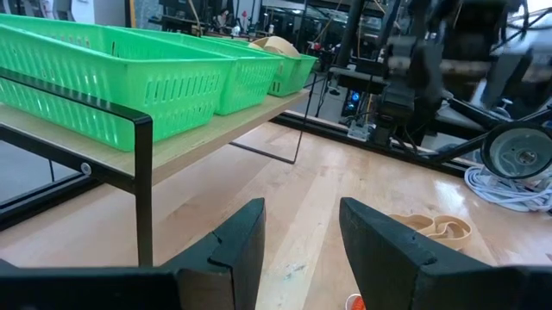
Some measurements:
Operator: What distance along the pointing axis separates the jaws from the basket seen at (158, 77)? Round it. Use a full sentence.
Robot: The fingertips would come level with the basket seen at (158, 77) after a forward move of 6 centimetres.
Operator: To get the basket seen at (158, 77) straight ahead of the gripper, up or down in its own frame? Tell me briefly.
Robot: It's up.
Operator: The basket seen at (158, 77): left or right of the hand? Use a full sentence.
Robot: The side of the gripper that the basket seen at (158, 77) is on is the left.
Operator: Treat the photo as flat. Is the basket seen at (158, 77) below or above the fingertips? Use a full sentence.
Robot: The basket seen at (158, 77) appears above the fingertips in the photo.
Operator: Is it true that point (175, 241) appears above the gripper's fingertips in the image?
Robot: No.
